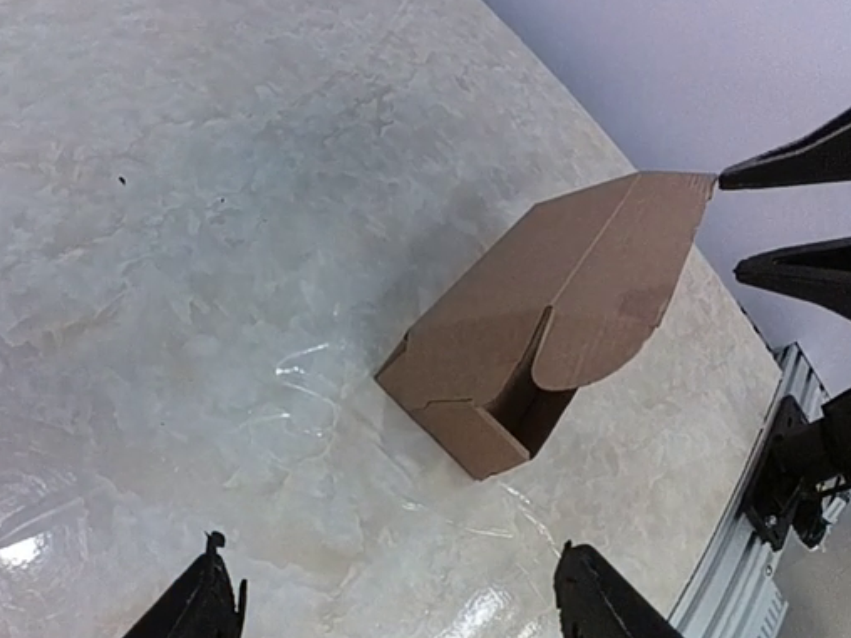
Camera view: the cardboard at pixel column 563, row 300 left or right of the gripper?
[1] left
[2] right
2
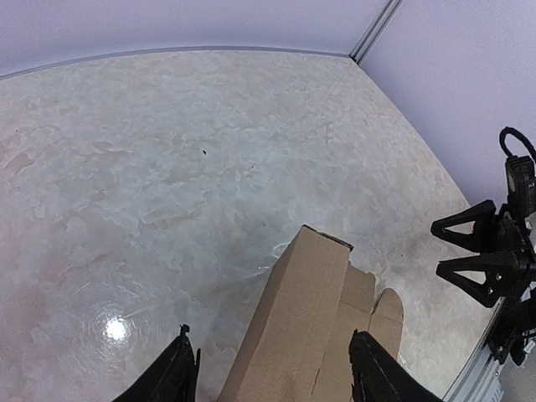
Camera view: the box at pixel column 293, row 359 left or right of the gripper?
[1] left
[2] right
2
